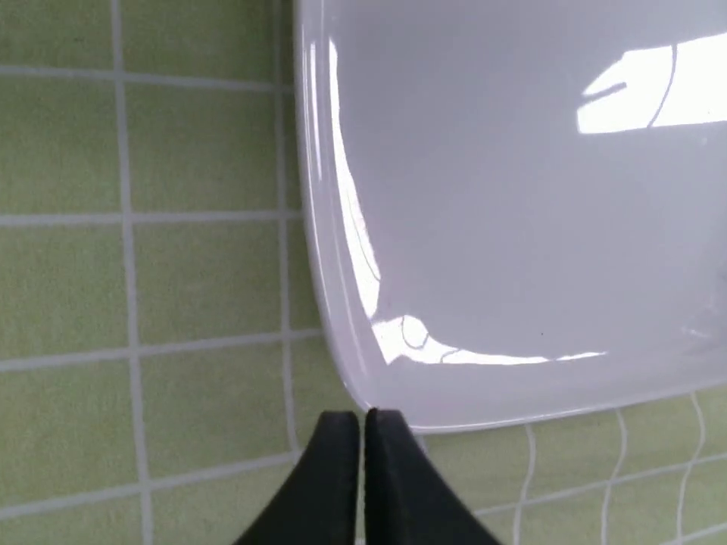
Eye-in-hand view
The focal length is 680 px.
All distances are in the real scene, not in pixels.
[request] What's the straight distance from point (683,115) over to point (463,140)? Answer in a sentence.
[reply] A straight line from point (683,115) to point (463,140) would be 0.110 metres long.
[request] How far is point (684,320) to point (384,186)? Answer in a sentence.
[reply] The 3D distance between point (684,320) and point (384,186) comes to 0.155 metres.
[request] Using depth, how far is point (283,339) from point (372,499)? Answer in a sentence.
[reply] Going straight from point (283,339) to point (372,499) covers 0.125 metres.
